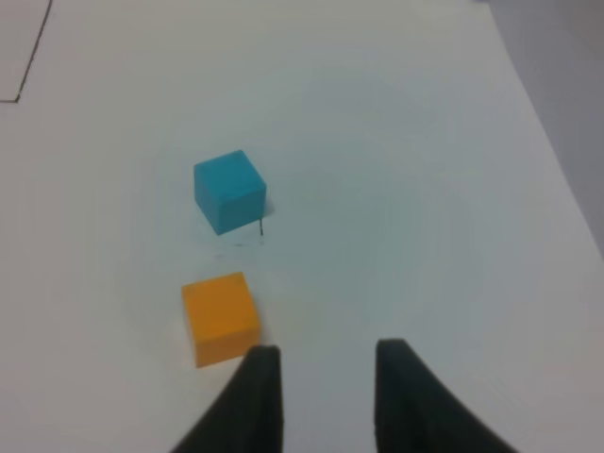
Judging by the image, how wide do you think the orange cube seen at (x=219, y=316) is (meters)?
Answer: 0.042 m
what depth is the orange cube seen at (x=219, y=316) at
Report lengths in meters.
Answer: 0.352 m
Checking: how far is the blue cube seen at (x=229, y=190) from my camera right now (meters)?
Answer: 0.411 m
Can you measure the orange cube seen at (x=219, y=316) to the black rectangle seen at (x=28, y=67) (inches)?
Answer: 13.3 in
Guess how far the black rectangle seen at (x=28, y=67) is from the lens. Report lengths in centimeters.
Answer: 53.1 cm
